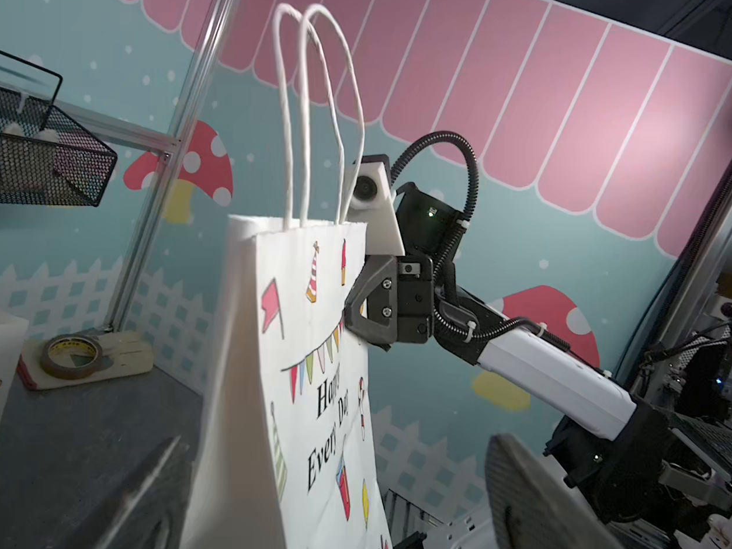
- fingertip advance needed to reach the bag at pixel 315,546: 32 mm
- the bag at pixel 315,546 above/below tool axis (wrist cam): 97 mm down
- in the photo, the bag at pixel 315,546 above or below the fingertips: below
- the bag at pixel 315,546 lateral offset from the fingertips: 7 mm to the left
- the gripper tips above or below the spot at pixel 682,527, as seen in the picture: above
